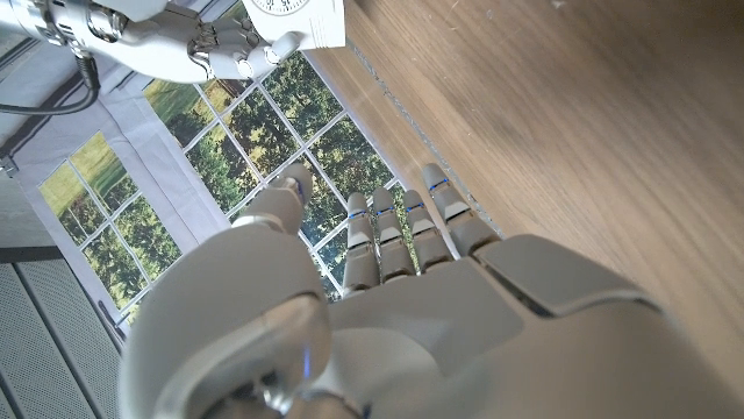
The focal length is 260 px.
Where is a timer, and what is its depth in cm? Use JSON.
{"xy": [300, 18], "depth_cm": 23.6}
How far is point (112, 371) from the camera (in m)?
1.171
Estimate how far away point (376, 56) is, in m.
0.315
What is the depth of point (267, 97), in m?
0.659
